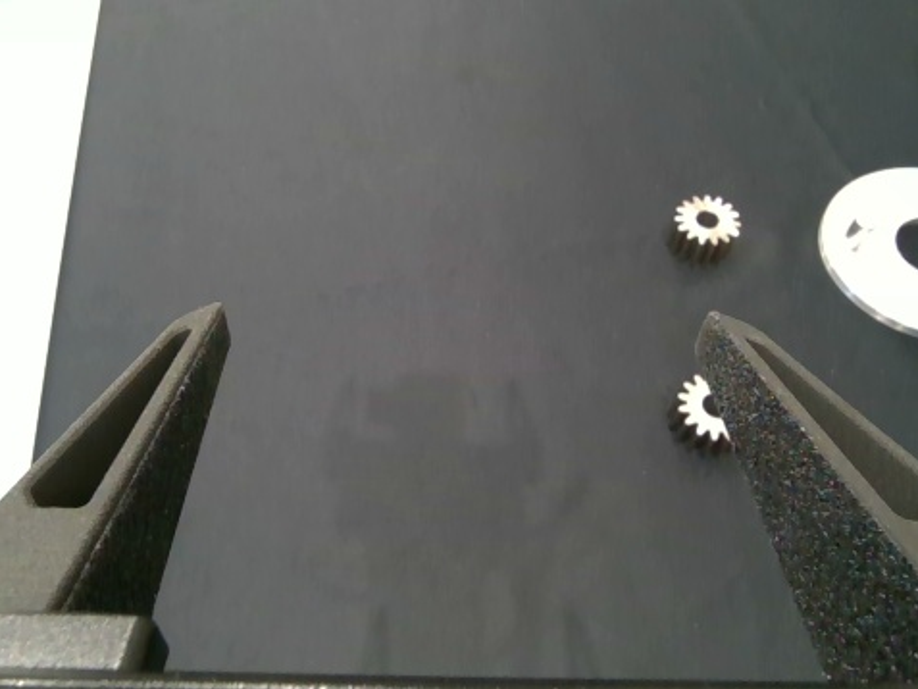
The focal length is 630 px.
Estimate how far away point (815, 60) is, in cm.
51.2
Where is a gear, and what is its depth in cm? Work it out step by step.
Location: (705, 233)
Endpoints: (672, 229), (738, 229)
Size in pixels = 738 - 672 = 66 px
Physical size ≈ 4.2 cm
Distance = focal length × physical size / size in pixels = 630 × 4.2 / 66 = 40.1 cm
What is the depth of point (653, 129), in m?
0.492
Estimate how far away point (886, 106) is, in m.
0.482
